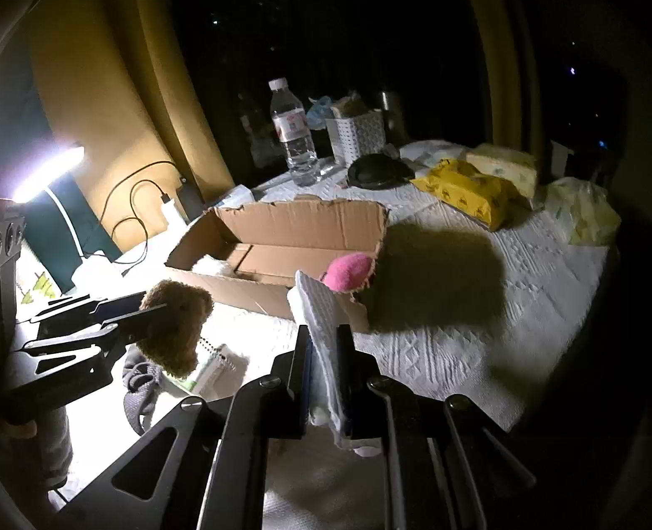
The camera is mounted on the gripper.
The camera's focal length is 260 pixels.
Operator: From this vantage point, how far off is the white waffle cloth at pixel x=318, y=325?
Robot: 11.1 centimetres.
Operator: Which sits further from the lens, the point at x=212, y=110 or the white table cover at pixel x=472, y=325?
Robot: The point at x=212, y=110.
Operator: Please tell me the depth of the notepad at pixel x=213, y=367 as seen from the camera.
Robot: 21.6 centimetres.
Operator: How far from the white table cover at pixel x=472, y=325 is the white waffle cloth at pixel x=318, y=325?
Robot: 17.8 centimetres.
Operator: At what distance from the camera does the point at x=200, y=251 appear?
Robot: 34.6 centimetres.
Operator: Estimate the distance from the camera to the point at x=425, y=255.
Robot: 29.4 centimetres.
